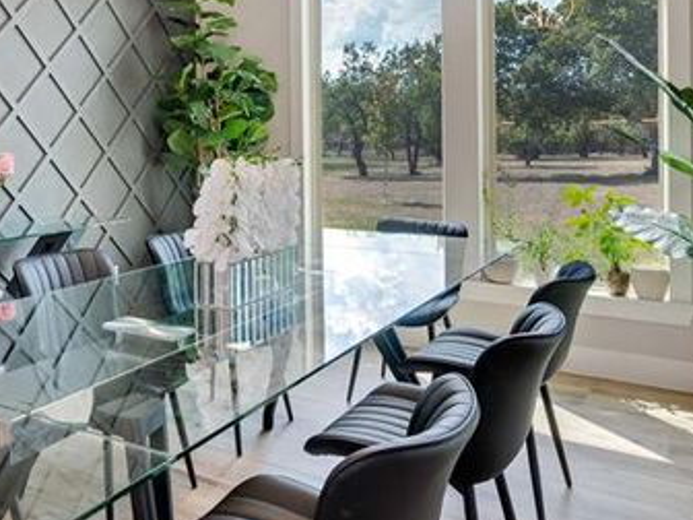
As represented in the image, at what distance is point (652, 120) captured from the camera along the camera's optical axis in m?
4.02

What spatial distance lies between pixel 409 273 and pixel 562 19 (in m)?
1.97

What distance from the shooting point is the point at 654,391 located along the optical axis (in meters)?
4.08

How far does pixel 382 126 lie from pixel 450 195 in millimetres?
597

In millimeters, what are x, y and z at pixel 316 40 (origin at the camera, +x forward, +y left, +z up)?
(4733, 208, 1405)

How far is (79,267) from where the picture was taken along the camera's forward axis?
2922 mm

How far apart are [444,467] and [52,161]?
128 inches

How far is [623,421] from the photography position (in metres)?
3.67

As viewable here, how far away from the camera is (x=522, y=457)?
321cm

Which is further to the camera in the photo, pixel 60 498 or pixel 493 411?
pixel 493 411

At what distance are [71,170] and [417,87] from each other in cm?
205

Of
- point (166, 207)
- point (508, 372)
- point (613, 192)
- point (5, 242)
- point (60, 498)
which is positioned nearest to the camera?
point (60, 498)

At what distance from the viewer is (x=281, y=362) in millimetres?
1967

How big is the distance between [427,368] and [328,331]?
63 cm

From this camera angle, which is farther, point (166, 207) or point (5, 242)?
point (166, 207)

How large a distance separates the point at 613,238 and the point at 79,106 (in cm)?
285

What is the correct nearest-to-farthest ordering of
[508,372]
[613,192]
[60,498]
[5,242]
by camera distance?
[60,498] < [508,372] < [5,242] < [613,192]

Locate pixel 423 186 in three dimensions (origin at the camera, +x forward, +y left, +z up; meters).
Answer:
(4.56, -0.41, 0.45)

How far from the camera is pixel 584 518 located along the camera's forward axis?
282cm

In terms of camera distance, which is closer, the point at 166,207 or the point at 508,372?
the point at 508,372

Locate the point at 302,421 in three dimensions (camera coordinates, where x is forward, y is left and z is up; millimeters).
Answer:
(3460, 226, -664)

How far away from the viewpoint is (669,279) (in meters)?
4.04

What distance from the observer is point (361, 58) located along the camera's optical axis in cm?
463
